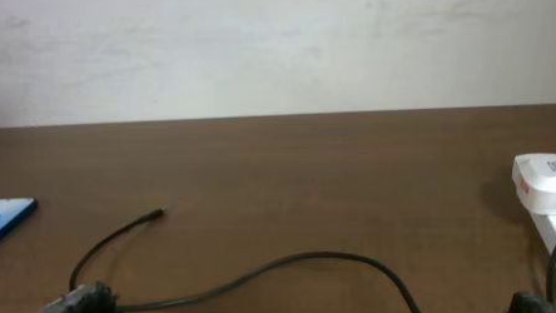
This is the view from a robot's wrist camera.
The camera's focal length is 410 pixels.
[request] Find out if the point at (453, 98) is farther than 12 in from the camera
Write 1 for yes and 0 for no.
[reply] 1
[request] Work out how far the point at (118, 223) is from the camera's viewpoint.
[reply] about 44.8 cm
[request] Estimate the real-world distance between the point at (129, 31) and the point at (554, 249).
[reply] about 61.5 cm
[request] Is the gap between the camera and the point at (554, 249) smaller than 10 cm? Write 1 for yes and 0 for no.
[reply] 0
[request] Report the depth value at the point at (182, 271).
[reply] about 36.6 cm
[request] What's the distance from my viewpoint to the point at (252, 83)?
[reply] about 63.8 cm
